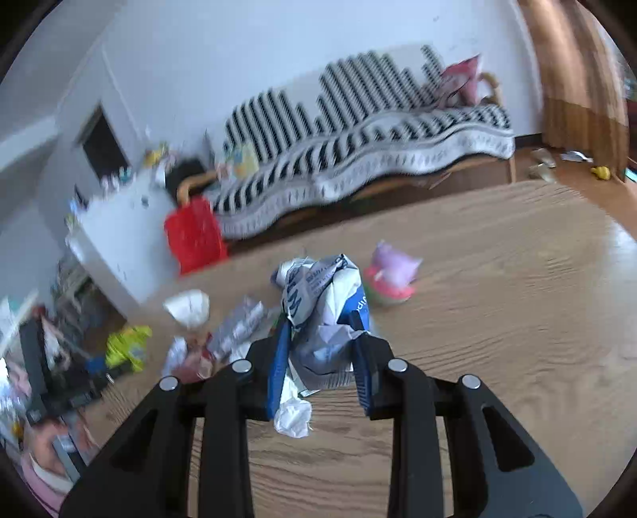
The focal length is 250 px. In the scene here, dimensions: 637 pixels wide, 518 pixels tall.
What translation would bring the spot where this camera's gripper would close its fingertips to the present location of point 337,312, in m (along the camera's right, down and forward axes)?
(0.007, -0.014, -0.021)

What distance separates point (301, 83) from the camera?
1191 mm

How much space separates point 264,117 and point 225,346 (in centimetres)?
143.3

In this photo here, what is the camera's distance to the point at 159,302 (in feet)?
1.876

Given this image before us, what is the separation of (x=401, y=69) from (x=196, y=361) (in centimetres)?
161.2

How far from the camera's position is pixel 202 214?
1009 mm

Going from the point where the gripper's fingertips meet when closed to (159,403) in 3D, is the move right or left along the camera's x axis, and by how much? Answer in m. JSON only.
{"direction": "left", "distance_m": 0.050}

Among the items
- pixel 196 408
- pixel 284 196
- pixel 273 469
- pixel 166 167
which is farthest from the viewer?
pixel 166 167

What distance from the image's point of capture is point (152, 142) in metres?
1.506

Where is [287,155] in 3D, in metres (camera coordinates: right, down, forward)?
(-0.187, -0.609, 1.298)

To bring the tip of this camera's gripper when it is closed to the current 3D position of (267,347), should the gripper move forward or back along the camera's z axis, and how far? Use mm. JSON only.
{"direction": "back", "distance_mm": 41}

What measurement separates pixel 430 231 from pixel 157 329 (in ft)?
1.972

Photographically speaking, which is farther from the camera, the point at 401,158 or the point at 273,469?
the point at 401,158

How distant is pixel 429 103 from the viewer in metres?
1.079

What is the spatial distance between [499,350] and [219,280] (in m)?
0.518

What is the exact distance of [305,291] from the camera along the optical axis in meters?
0.116

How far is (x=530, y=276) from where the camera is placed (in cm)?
20.9

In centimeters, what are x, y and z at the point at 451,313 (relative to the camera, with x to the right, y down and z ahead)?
(14.2, 5.5, 23.3)

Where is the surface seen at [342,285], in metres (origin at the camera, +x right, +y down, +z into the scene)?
(0.010, 0.011, 0.112)

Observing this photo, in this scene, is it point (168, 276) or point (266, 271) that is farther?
point (168, 276)

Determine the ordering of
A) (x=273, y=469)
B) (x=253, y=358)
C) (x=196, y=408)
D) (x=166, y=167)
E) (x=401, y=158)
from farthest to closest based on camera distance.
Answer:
(x=166, y=167), (x=401, y=158), (x=273, y=469), (x=253, y=358), (x=196, y=408)

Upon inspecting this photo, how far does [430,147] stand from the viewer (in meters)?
0.796

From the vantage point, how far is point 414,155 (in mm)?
818

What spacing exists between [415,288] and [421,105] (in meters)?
1.313

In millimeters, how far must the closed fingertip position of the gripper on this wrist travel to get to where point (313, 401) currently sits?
140

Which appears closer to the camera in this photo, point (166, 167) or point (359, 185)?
point (359, 185)

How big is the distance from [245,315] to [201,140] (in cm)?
171.8
